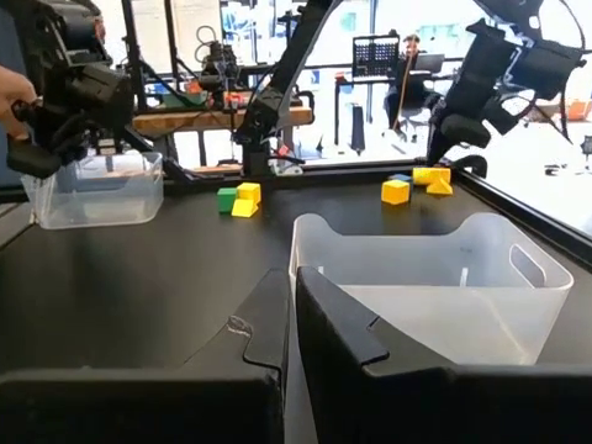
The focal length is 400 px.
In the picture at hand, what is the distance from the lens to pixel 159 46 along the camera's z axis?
247.4cm

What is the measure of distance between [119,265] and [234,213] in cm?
20.8

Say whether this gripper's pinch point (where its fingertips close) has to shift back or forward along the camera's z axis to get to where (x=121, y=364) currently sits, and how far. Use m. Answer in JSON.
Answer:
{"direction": "forward", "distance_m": 0.221}

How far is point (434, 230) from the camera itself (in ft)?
1.888

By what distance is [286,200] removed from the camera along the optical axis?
27.51 inches

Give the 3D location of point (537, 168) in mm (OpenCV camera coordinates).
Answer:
(2035, -455, 3548)

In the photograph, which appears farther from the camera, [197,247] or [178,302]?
[197,247]

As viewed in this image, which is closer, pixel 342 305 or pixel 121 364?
pixel 342 305

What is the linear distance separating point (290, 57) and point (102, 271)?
45.2cm

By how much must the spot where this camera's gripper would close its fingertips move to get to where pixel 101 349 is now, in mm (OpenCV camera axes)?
(-177, 98, 239)

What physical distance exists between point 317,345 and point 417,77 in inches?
149.29

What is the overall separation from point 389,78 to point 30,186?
133.18 inches

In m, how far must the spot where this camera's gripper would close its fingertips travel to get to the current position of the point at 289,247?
0.423

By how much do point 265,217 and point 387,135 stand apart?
3175 mm

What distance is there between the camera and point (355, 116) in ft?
11.465

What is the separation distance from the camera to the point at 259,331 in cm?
6.9

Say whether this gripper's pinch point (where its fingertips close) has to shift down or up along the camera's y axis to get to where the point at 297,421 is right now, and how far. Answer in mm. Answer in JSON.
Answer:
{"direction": "down", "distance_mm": 124}

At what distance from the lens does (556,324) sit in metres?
0.389

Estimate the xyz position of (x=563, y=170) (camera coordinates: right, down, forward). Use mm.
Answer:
(2190, -422, 3462)

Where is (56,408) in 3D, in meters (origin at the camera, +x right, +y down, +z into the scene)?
(-0.021, 0.016, 0.032)

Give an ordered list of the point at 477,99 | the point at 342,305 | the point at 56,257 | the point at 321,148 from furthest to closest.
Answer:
the point at 321,148, the point at 477,99, the point at 56,257, the point at 342,305

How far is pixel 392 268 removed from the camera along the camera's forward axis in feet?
1.414

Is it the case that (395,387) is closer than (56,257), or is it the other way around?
(395,387)

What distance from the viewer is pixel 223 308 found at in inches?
16.02

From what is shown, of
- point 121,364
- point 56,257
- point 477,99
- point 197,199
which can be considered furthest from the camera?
point 197,199

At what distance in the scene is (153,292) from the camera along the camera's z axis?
1.419ft

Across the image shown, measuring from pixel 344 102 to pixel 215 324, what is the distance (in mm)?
3366
